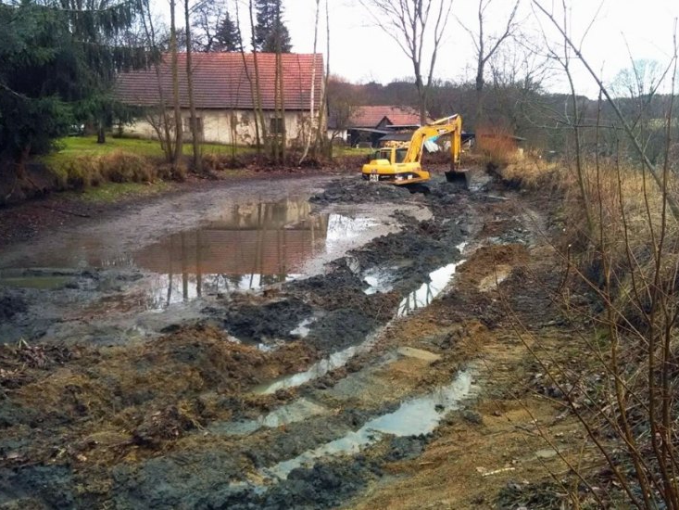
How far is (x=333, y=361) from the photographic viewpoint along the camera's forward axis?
827cm

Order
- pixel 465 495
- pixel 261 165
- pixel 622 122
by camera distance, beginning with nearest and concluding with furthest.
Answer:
pixel 622 122, pixel 465 495, pixel 261 165

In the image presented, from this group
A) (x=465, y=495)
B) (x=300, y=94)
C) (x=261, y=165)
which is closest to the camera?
(x=465, y=495)

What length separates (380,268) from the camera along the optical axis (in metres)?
13.4

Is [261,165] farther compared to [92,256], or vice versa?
[261,165]

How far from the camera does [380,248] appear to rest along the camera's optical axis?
14.8 m

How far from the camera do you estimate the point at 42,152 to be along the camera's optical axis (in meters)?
18.9

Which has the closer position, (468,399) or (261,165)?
(468,399)

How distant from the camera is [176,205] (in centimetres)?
2222

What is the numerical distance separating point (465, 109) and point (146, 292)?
43976mm

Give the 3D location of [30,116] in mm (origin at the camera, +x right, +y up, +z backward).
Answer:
(-7235, 3239, -15515)

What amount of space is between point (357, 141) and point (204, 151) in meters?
24.3

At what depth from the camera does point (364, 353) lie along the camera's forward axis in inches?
331

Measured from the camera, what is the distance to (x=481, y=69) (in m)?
41.3

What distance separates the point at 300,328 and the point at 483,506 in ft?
16.8

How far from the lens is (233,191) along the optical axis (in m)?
27.2

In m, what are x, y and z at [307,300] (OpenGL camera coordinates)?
(-0.51, -0.72, -10.39)

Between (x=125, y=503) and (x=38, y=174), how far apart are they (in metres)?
16.3

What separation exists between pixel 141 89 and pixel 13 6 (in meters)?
28.2

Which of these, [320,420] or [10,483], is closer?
[10,483]

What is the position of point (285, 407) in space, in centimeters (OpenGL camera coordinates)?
(-55, -156, -675)

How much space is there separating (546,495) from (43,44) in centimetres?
1648

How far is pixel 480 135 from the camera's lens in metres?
33.1
